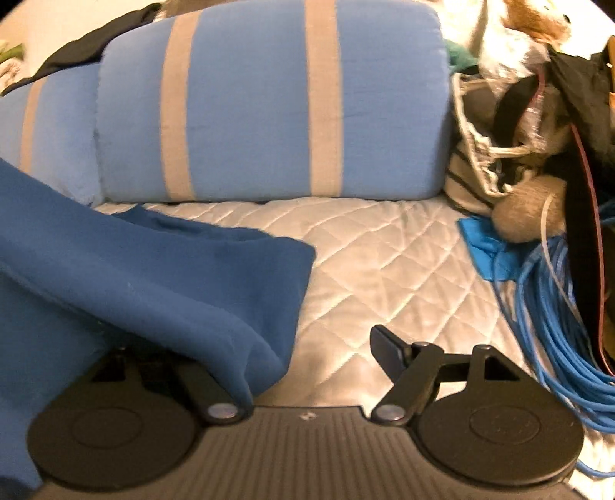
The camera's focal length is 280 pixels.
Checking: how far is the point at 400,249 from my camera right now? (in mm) 316 mm
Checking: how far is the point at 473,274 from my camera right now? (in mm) 281 mm
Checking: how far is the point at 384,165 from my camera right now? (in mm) 369 mm
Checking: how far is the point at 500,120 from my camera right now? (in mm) 285 mm
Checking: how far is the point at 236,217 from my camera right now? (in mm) 377 mm
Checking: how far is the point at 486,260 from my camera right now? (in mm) 291 mm
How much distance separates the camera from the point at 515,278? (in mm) 263 mm
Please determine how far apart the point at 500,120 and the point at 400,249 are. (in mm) 236 mm
